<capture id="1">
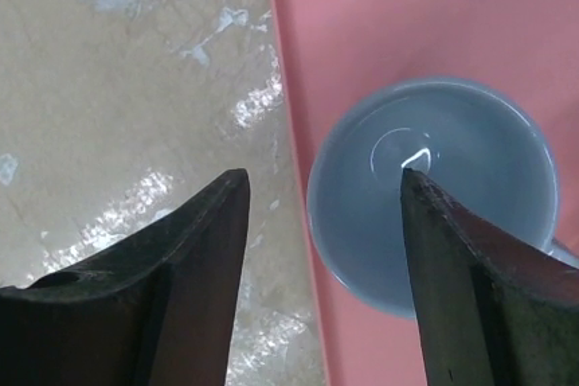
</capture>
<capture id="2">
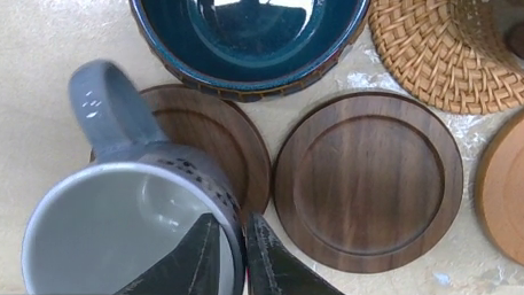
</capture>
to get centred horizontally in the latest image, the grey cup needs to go right.
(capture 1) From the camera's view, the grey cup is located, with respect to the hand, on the right.
